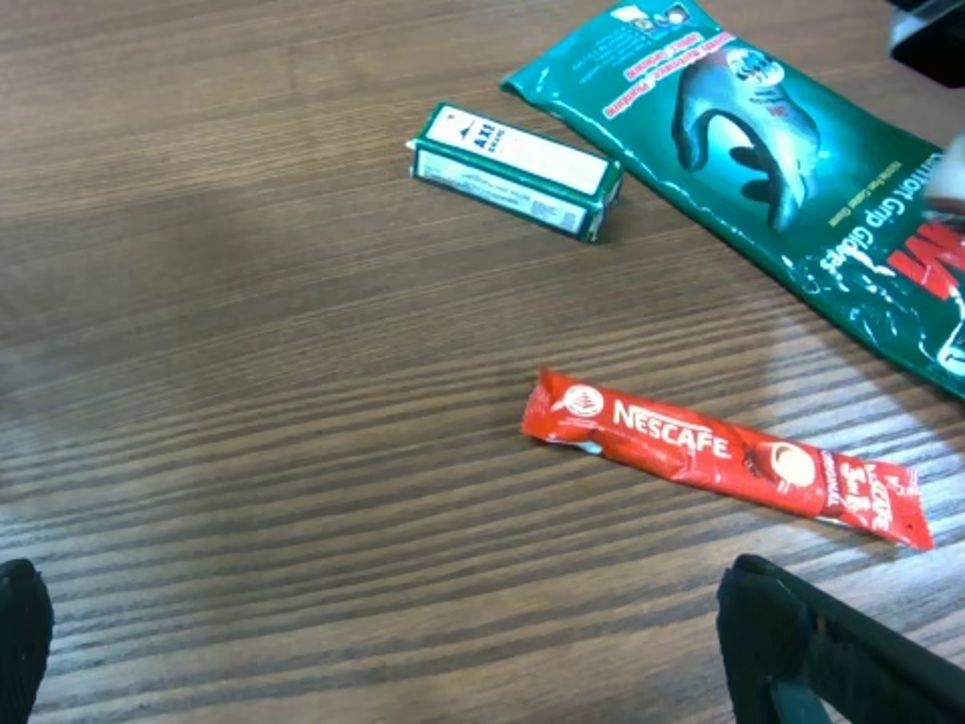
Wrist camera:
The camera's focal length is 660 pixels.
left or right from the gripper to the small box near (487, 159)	right
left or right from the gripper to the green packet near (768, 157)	right
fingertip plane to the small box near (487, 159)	24.1 cm
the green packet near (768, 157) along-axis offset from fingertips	26.4 cm
